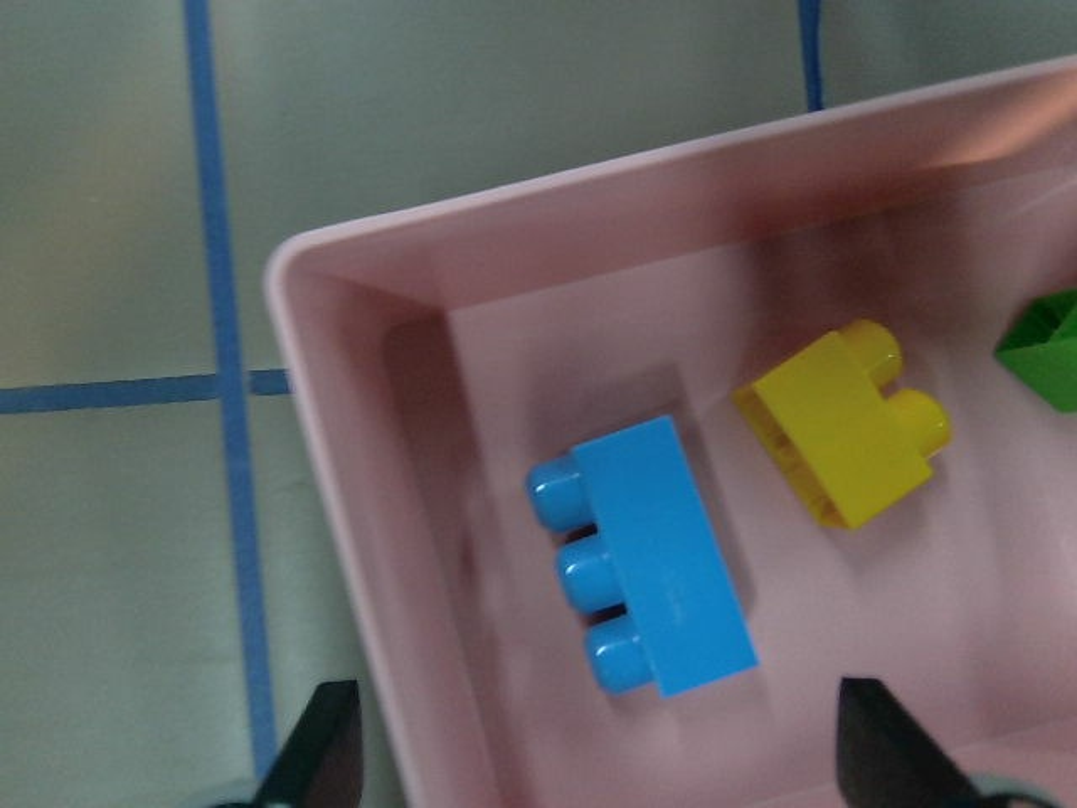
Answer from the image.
I'm about to grab the blue block at (658, 579). How wide is it?
(1) 15.3 cm
(2) 9.4 cm
(3) 5.8 cm
(4) 3.6 cm
=> 3
How long is the blue block at (658, 579), measured along its longest visible side?
(1) 3.7 cm
(2) 9.5 cm
(3) 5.9 cm
(4) 15.3 cm
=> 2
Distance of the yellow block at (843, 426) relative to the blue block at (658, 579)?
(1) 15.1 cm
(2) 8.6 cm
=> 2
